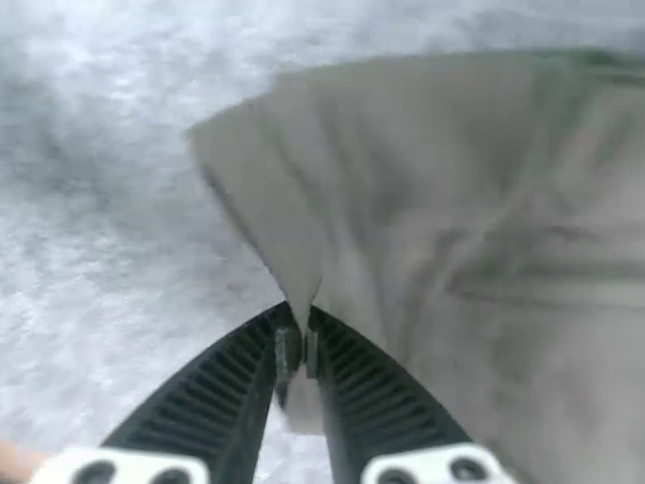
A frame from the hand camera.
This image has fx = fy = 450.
Query: Is the olive shirt at (x=454, y=253) nearer the camera than the point at (x=222, y=421), or is it the reverse?
[A] the olive shirt at (x=454, y=253)
[B] the point at (x=222, y=421)
Result: B
Query: Is the grey tabletop at (x=92, y=202) nearer the camera than the point at (x=104, y=433), or is it the reverse?
[A] the point at (x=104, y=433)
[B] the grey tabletop at (x=92, y=202)
Result: B
Query: Is the point at (x=202, y=343) nearer the camera than the point at (x=149, y=469), or is it the reverse?
[A] the point at (x=149, y=469)
[B] the point at (x=202, y=343)
Result: A
Query: Is the point at (x=416, y=353) nearer the camera than the point at (x=376, y=217), or is it the reverse?
[A] the point at (x=376, y=217)
[B] the point at (x=416, y=353)
Result: A
Query: Camera-to-point at (x=557, y=81) range?
[A] 7.8 cm
[B] 12.4 cm
[C] 19.7 cm
[D] 4.9 cm
Result: B
